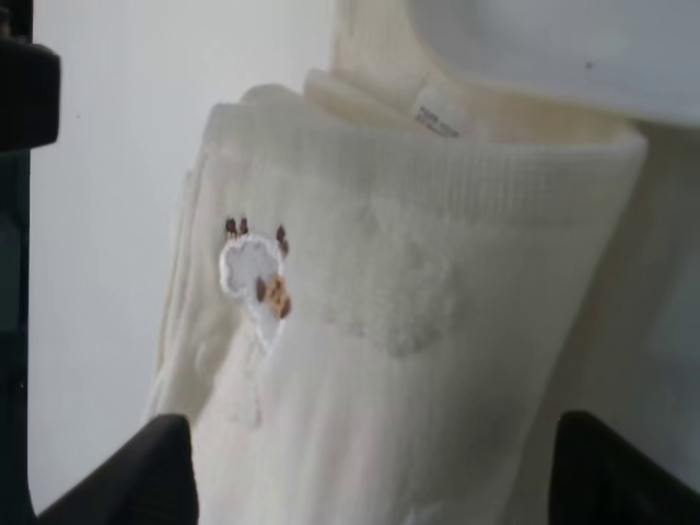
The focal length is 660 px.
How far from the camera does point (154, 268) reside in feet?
0.968

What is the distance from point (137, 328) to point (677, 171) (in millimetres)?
259

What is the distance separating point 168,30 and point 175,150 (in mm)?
46

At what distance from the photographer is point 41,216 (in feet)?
1.406

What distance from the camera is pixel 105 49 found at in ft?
1.030

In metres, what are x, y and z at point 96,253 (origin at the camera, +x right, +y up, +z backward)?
(-0.134, 0.006, -0.352)

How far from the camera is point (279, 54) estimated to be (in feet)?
0.676

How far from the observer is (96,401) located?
376 mm

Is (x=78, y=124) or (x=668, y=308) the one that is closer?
(x=668, y=308)

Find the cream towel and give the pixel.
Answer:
(416, 328)

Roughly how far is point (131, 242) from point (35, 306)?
19.3cm

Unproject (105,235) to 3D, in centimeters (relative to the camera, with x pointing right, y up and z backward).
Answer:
(-12.5, 1.5, -33.9)

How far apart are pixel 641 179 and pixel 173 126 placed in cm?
19.1

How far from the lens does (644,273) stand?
12.7 centimetres

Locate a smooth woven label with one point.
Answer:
[438,115]

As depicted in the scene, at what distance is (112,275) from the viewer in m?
0.338

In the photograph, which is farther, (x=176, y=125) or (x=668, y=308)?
(x=176, y=125)

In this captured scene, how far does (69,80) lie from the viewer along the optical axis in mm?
358
